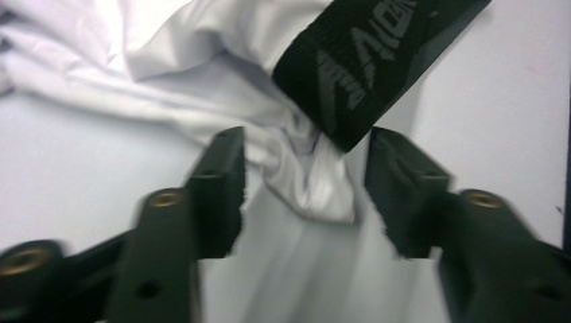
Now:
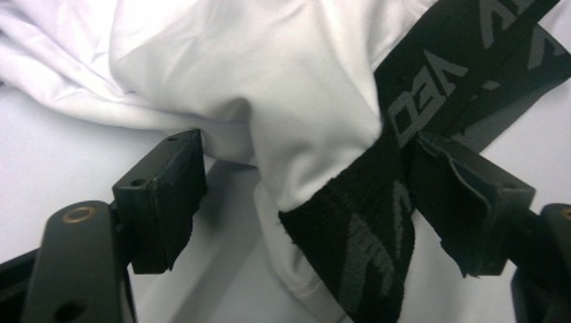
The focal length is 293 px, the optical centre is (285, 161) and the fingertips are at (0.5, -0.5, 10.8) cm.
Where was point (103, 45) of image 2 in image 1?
[115, 47]
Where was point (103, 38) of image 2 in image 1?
[115, 42]
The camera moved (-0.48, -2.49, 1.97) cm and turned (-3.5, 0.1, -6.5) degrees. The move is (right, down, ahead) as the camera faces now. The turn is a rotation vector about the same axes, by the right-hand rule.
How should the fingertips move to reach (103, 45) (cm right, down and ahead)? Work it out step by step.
Match in image 1: (115, 47)
Lens distortion: small
Corrected for the turn = (115, 47) rotated by (3.5, -0.1, 6.5) degrees = (125, 6)
Parallax in y = 6 - 45 = -39 px
Pixels from centre = 6 - 161 = -155 px
Depth = (focal length * move down - pixels from centre * move ahead) / parallax = (293 * (-2.49) - (-155) * 1.97) / (-39) = (-729.57 - (-305.35)) / (-39) = -424.22 / (-39) = 10.9 cm
Right of the camera: about -6.9 cm
Down from the camera: about -4.4 cm
Offset = (right, down, depth) - fingertips = (-6.9, -4.4, 10.9) - (0.5, -0.5, 10.8) = (-7.4, -3.9, 0.1) cm
Would closing now pinch that exact spot? no
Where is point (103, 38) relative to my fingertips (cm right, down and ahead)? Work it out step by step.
Match in image 1: (115, 42)
Lens distortion: small
Corrected for the turn = (115, 42) rotated by (3.5, -0.1, 6.5) degrees = (125, 1)
Parallax in y = 1 - 38 = -37 px
Pixels from centre = 1 - 161 = -160 px
Depth = (focal length * move down - pixels from centre * move ahead) / parallax = (293 * (-2.49) - (-160) * 1.97) / (-37) = (-729.57 - (-315.2)) / (-37) = -414.37 / (-37) = 11.2 cm
Right of the camera: about -7.1 cm
Down from the camera: about -4.8 cm
Offset = (right, down, depth) - fingertips = (-7.1, -4.8, 11.2) - (0.5, -0.5, 10.8) = (-7.6, -4.3, 0.4) cm
Would closing now pinch that exact spot? no
